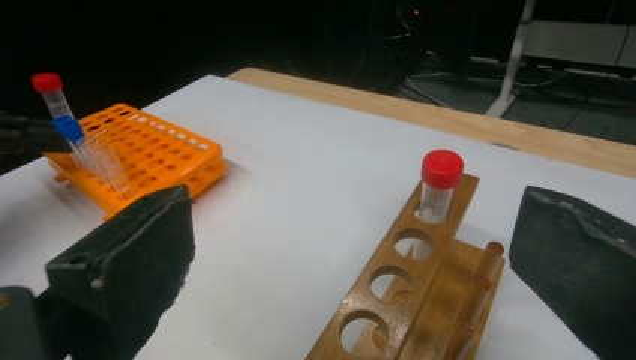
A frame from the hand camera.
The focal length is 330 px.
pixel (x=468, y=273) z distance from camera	24.5 cm
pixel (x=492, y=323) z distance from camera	22.8 cm
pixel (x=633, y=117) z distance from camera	141.6 cm
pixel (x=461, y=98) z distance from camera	172.2 cm
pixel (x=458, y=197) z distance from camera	21.2 cm
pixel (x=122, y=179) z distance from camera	30.8 cm
